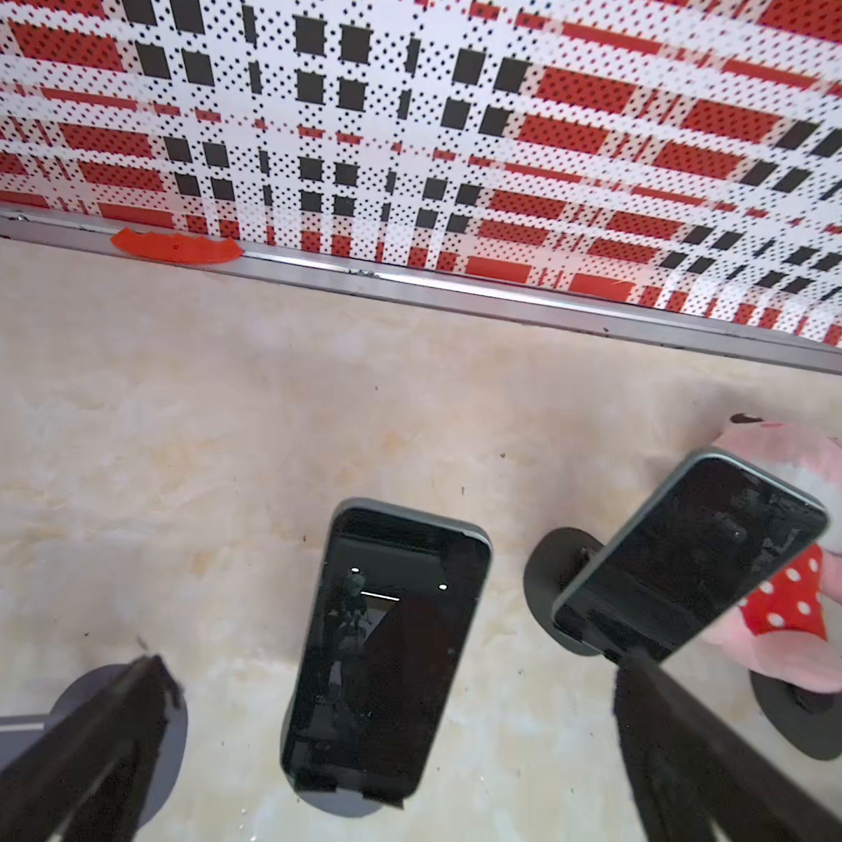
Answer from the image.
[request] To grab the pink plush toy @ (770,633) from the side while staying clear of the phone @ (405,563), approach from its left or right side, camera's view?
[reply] right
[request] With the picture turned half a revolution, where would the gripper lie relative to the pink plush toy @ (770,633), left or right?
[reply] right
